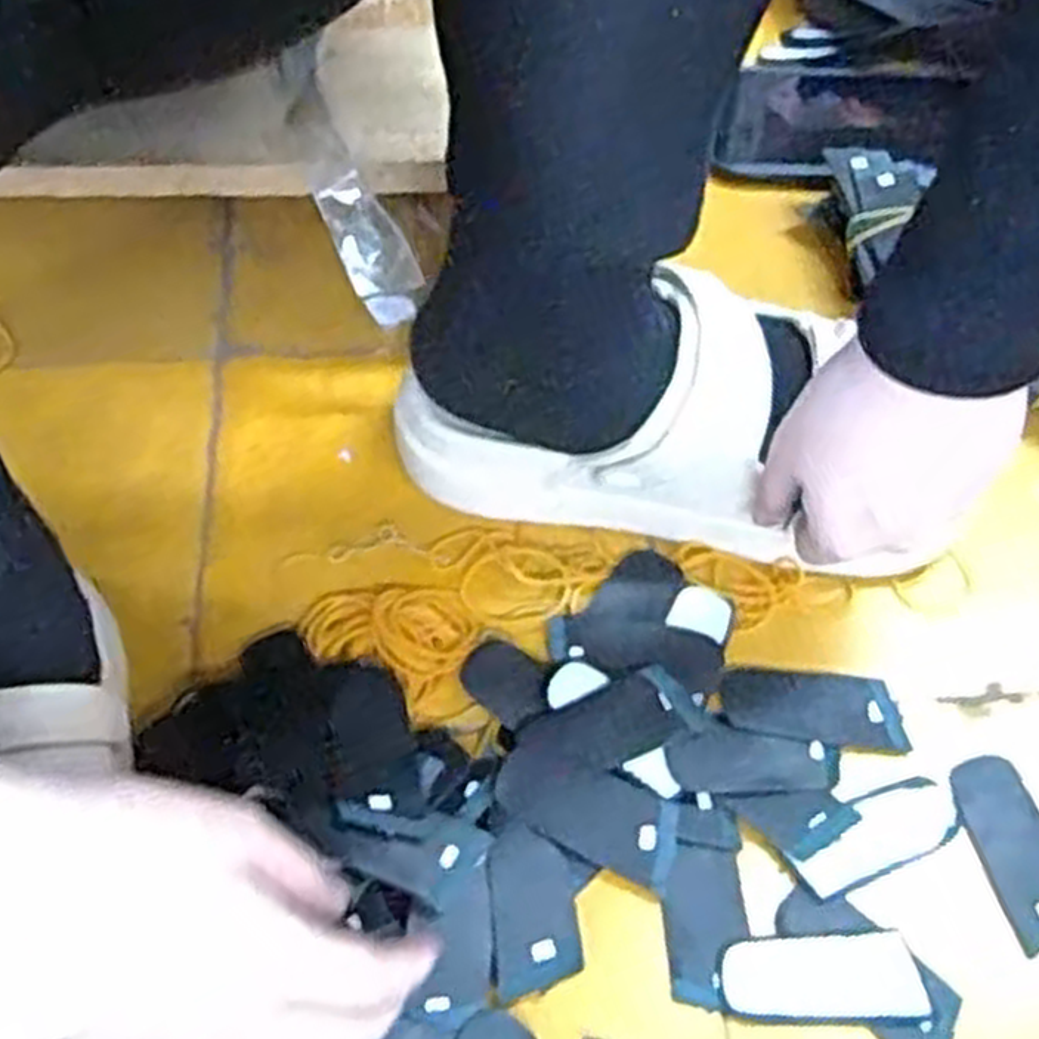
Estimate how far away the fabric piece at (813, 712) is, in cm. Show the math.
Edges: (718, 700), (901, 718)
True span: about 7.6 cm
Span in the image = sqrt((901 - 718)^2 + (718 - 700)^2) = 184 px
Focal length: about 1190 px
Distance from the camera = focal length * true span / span in the image = 1190 * 7.6 / 184 = 49.2 cm
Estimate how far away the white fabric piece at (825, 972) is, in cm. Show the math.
Edges: (719, 987), (922, 975)
True span: about 7.4 cm
Span in the image = sqrt((922 - 719)^2 + (987 - 975)^2) = 203 px
Distance from the camera = focal length * true span / span in the image = 1190 * 7.4 / 203 = 43.4 cm
